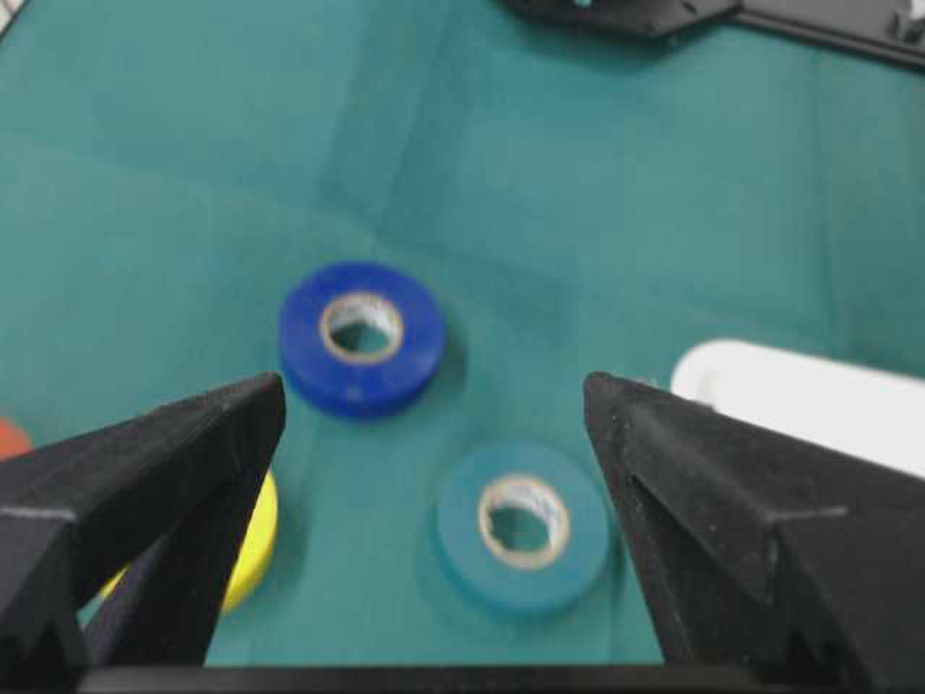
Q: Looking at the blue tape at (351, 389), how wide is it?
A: 72 millimeters
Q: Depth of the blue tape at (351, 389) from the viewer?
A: 394 millimeters
